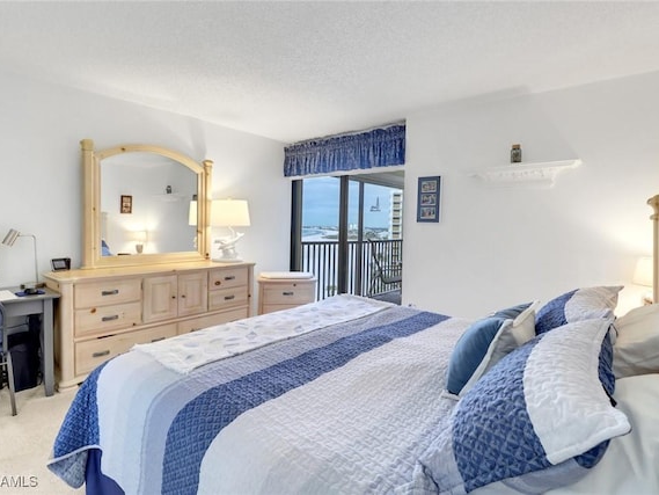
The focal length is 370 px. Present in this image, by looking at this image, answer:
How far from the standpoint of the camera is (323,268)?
4.99 meters

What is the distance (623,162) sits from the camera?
101 inches

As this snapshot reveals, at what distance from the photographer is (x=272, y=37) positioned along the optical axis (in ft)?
6.80

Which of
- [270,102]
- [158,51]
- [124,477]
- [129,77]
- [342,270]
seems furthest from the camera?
[342,270]

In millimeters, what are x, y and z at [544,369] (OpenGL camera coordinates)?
(473, -267, -807)

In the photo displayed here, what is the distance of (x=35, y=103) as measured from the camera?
9.06ft

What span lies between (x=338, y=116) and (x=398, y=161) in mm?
743

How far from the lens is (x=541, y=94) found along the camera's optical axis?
2.84m

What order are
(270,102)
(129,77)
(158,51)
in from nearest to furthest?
(158,51)
(129,77)
(270,102)

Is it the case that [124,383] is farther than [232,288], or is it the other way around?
[232,288]

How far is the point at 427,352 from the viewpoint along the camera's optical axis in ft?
5.14

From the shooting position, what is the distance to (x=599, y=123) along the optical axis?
2.63 metres

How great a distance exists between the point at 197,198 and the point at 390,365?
3.02 metres

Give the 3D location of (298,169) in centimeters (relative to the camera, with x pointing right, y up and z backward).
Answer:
(-39, 96, -453)

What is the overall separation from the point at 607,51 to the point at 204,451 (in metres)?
2.89

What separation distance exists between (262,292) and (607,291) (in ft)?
9.66

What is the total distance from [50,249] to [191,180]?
4.50ft

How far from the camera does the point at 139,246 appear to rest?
11.1 feet

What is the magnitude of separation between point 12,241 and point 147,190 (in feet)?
3.63

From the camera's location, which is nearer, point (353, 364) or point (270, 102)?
point (353, 364)

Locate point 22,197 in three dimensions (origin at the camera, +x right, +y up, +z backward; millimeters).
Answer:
(-2314, 376, -2749)

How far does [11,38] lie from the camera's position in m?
2.15

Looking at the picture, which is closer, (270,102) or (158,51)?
(158,51)
